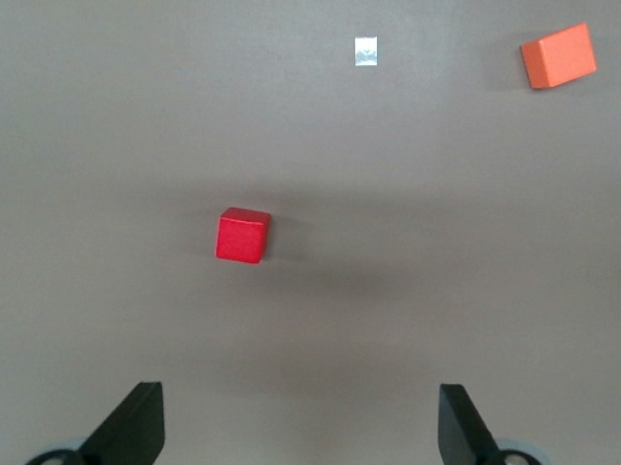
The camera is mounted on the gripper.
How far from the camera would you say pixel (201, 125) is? Estimated at 20.8 inches.
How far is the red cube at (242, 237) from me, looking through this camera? Its depth is about 20.3 inches.
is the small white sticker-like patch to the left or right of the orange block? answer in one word left
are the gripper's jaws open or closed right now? the gripper's jaws are open, with a wide gap between them.
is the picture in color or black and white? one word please color
